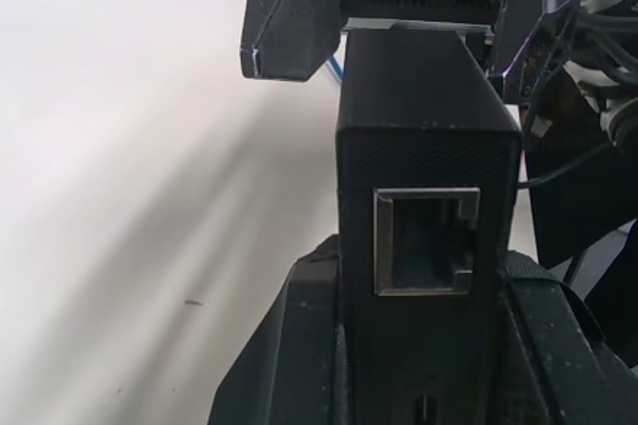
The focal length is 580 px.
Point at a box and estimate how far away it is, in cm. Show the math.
Location: (428, 240)
Opposite edges: (341, 256), (503, 256)
Apparent size = 503 - 341 = 162 px
Actual size ≈ 2.0 cm
Distance from the camera = focal length × actual size / apparent size = 580 × 2.0 / 162 = 7.2 cm
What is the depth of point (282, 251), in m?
0.256
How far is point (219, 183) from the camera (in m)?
0.274
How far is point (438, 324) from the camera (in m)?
0.072
